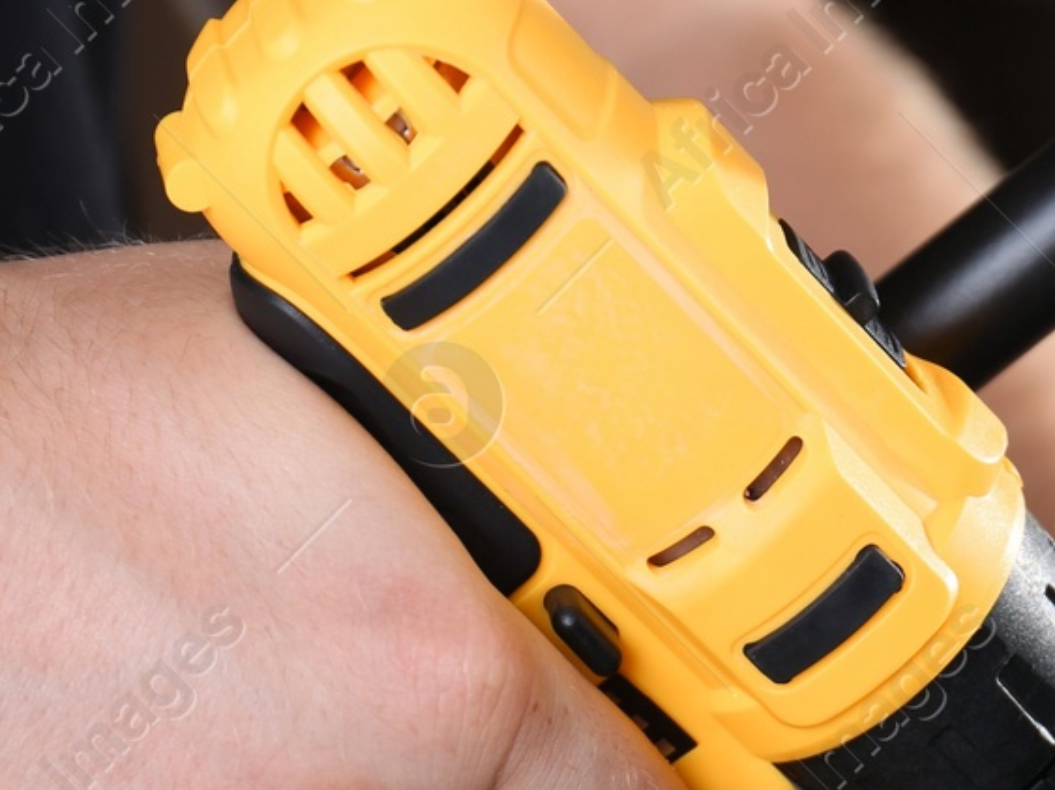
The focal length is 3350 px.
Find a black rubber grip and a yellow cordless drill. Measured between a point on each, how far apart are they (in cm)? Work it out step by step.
Black rubber grip: at (396, 435), depth ≈ 46.3 cm
Yellow cordless drill: at (701, 459), depth ≈ 45.5 cm
Difference across the image ≈ 4.3 cm
Depth difference = 46.3 − 45.5 = 0.8 cm
Distance = √(difference across the image² + depth difference²) = √(4.3² + 0.8²) = 4.4 cm
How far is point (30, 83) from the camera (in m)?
0.618
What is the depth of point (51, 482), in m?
0.458
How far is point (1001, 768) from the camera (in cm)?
48.2
